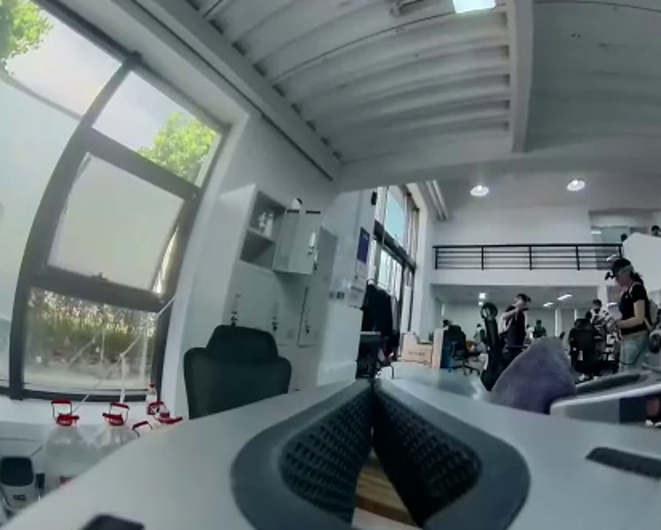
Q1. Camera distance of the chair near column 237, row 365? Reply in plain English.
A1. The chair near column 237, row 365 sits about 1.19 m away.

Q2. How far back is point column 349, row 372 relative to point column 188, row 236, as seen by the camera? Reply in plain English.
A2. About 0.43 m further away.

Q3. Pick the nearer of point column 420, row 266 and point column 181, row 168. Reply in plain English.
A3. Point column 181, row 168 is in front.

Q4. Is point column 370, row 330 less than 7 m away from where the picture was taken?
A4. yep

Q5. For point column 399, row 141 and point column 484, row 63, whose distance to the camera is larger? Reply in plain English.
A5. Point column 399, row 141 is more distant.

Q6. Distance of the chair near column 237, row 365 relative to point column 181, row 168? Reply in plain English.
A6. Straight line: 1.56 m.

